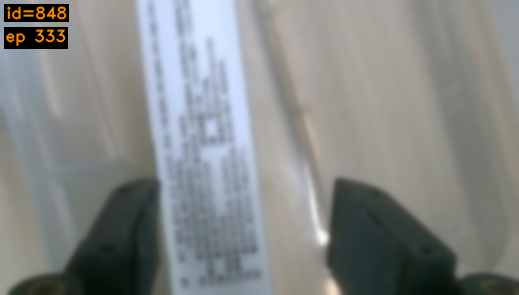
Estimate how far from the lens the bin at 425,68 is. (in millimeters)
About 234mm.
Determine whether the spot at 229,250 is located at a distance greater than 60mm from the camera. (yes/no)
Yes.
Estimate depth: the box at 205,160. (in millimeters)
About 117mm.
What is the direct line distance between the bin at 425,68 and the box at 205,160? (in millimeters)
About 156mm.
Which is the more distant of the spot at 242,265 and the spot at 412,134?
The spot at 412,134.
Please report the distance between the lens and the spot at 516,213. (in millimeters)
About 236mm.
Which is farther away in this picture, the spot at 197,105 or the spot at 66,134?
The spot at 66,134.
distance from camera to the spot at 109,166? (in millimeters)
About 211mm.
